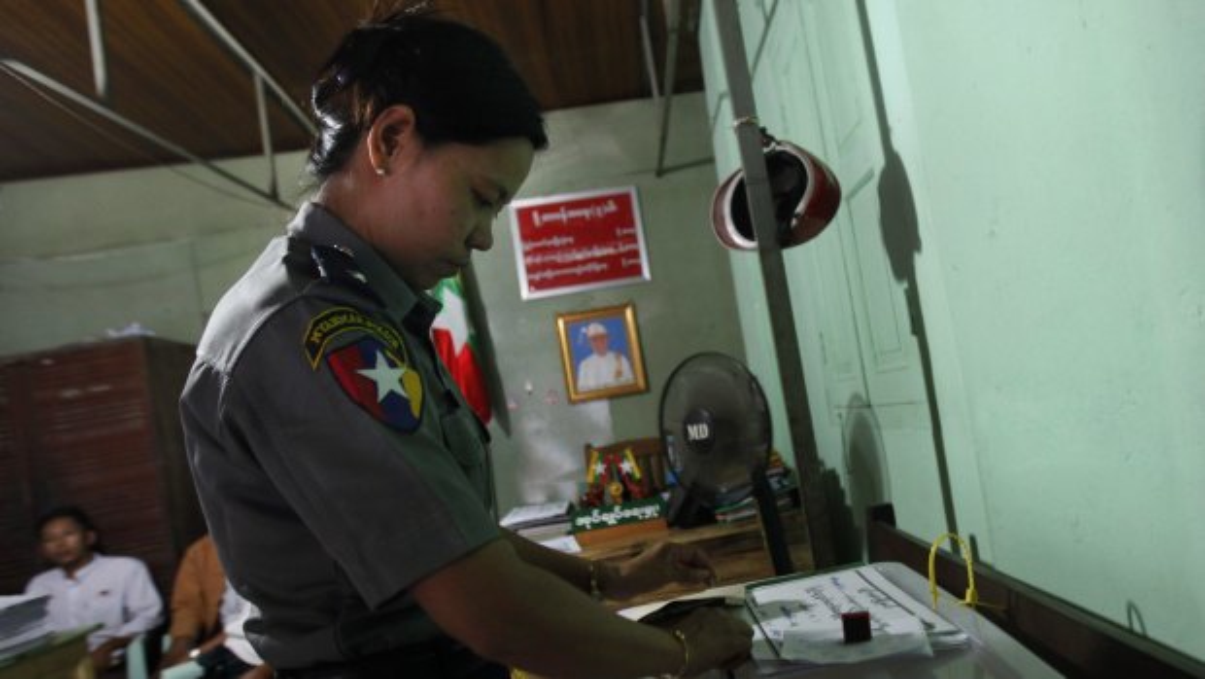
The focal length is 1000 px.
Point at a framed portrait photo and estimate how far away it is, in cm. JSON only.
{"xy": [601, 353], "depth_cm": 434.6}
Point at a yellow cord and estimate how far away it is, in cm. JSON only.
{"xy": [968, 571], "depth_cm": 138.8}
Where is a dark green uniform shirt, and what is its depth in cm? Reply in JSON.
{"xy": [333, 446], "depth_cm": 105.5}
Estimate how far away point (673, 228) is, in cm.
440.6
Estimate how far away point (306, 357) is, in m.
1.066
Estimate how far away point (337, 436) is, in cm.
105.6
